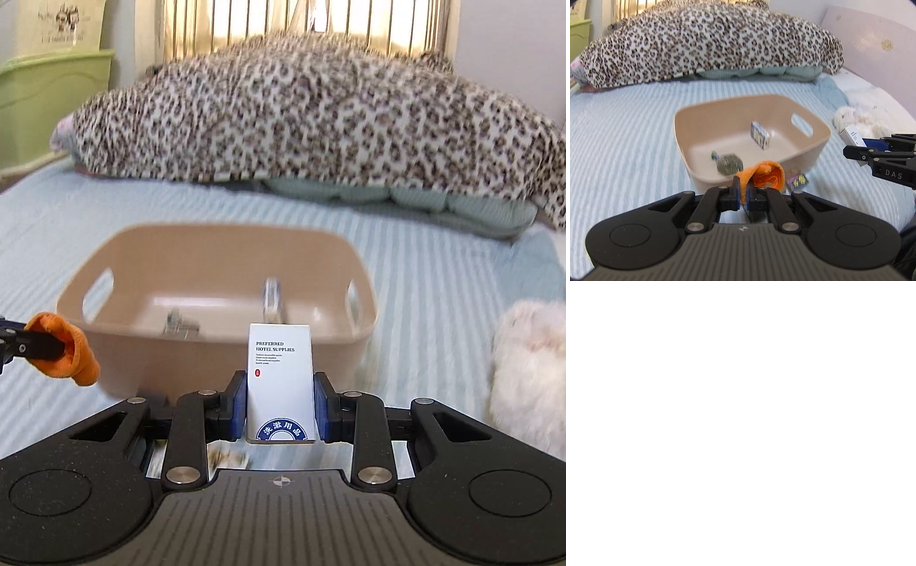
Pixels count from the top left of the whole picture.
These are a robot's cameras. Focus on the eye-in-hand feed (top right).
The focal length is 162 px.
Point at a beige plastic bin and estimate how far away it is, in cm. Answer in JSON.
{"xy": [814, 155], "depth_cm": 29.3}
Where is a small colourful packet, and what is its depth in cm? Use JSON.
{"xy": [797, 179], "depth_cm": 30.4}
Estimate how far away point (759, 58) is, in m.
0.64
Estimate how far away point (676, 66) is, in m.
0.58
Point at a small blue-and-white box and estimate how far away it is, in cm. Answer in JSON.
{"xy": [760, 135], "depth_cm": 38.8}
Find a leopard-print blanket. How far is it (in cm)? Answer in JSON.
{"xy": [699, 43], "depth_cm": 54.1}
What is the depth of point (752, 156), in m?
0.38
